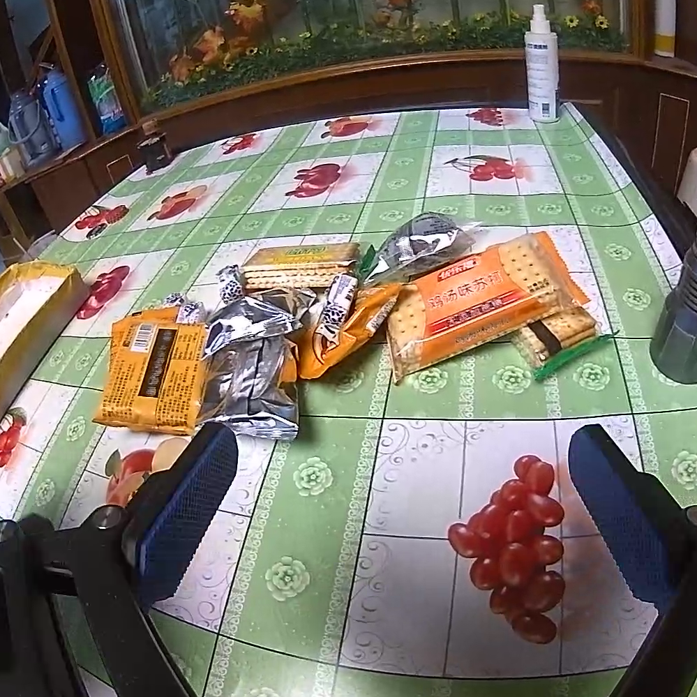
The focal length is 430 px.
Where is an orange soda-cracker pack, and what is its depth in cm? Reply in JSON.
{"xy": [484, 296], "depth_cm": 24.7}
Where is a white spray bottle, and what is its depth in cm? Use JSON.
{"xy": [542, 60], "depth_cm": 49.2}
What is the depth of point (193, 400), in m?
0.241
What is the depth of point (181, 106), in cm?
126.3
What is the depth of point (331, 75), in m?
1.176
